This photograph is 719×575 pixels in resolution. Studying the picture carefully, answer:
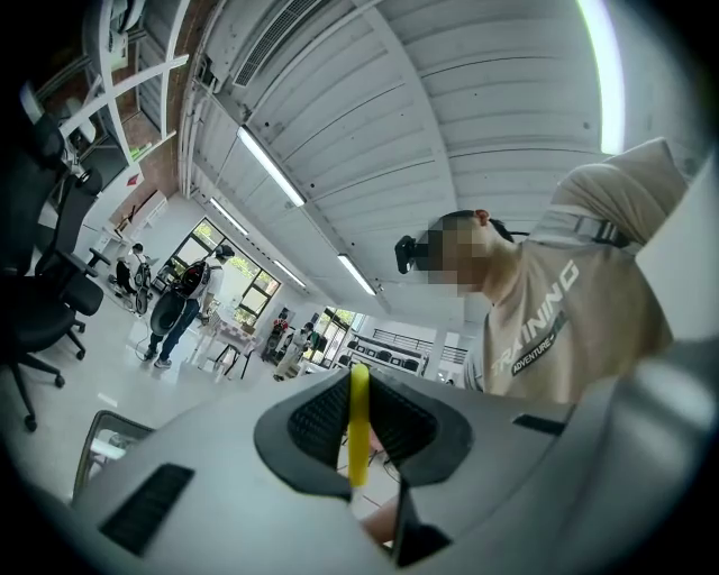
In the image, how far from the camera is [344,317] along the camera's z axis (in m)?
6.295

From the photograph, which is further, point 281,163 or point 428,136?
point 281,163

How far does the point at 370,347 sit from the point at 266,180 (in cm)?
398.9

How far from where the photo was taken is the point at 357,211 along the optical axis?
2.262 m

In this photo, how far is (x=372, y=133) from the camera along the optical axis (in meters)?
1.300

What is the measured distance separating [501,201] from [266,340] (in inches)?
269.05

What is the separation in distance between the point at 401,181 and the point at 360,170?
49.3 centimetres

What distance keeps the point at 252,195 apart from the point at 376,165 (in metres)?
2.636

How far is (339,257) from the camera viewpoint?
279.2 centimetres

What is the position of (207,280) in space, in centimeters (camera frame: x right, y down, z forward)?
(-160.0, -6.8, 145.2)

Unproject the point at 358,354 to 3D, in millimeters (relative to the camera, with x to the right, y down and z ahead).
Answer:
(26, 1621, 3874)

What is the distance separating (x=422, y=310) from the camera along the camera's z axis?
12.508ft

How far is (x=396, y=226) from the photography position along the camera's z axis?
7.237ft

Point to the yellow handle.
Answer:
(360, 425)

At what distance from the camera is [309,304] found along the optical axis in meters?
6.230

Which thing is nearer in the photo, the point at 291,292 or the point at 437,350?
the point at 437,350

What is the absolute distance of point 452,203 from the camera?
138.9 centimetres

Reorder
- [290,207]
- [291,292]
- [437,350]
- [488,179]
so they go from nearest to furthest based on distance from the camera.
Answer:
[488,179] → [290,207] → [437,350] → [291,292]
